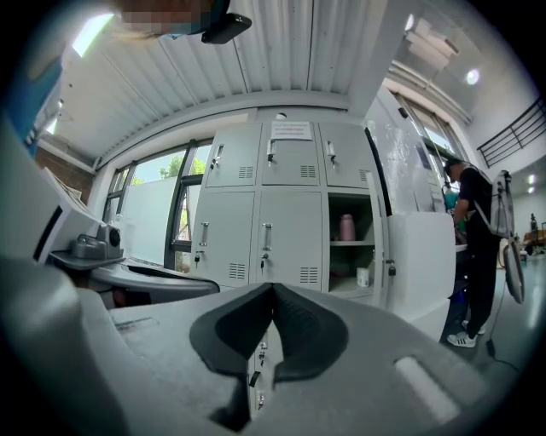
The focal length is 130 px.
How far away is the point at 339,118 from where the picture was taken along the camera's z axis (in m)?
1.204

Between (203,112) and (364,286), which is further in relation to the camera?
(203,112)

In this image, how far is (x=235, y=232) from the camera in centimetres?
54.2

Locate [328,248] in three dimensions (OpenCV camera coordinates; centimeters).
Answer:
(21.7, 12.3, 49.4)

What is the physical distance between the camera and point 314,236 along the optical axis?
50.9 cm

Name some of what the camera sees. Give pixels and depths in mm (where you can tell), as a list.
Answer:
- paper notice (292,129): 634 mm
- pink bottle (346,227): 582 mm
- white cup (363,277): 491 mm
- backpack (502,206)

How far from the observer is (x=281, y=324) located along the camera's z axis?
0.089 m

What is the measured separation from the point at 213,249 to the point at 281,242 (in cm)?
30.0

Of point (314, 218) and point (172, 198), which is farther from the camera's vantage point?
point (172, 198)

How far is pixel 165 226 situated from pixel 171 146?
1.404m

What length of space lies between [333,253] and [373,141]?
0.782 m

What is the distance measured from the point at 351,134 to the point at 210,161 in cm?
82.1

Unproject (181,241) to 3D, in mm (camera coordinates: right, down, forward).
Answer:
(-1139, 288, 1367)

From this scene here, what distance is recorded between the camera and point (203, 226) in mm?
561

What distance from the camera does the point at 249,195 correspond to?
57.2 centimetres

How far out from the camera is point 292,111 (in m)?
1.274

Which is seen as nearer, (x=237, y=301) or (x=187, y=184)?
(x=237, y=301)

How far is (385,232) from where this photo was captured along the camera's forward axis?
48.1 cm
